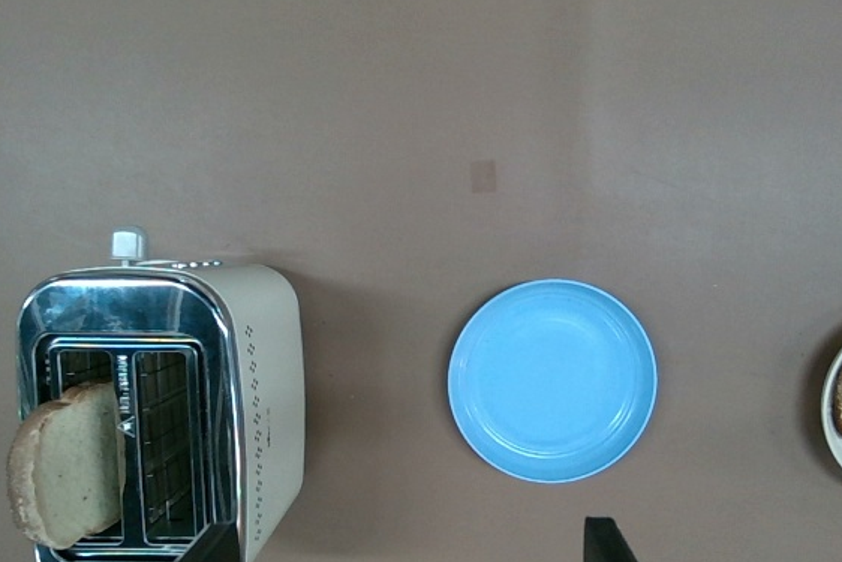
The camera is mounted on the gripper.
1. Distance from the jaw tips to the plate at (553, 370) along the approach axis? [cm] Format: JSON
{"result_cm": 39.9}
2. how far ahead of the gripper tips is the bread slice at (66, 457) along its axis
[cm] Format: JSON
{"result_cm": 20.9}
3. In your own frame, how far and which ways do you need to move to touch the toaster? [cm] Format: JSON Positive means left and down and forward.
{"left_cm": 16.2, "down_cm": -2.4, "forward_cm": 22.7}
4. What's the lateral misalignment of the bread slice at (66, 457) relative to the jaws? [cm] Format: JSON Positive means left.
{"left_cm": 24.4}
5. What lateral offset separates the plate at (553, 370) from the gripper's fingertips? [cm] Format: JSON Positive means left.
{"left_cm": -10.7}
